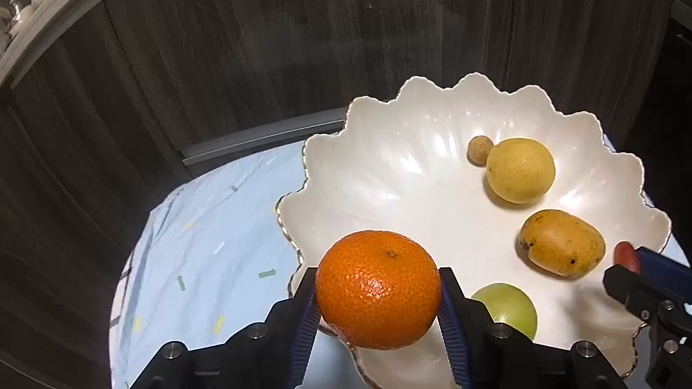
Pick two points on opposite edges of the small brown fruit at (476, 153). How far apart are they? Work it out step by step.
Actual size ≈ 2.9 cm
Endpoints: (473, 164), (484, 135)
Size in the image = √((484 - 473)² + (164 - 135)²) = 31 px
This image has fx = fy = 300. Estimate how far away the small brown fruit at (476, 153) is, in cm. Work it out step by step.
Depth = focal length × actual size / size in the image = 300 × 2.9 / 31 = 28.1 cm
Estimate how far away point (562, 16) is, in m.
0.359
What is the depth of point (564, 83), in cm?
46.7
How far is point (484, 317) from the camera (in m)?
0.082
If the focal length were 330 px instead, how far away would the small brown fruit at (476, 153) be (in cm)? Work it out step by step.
Depth = focal length × actual size / size in the image = 330 × 2.9 / 31 = 30.9 cm
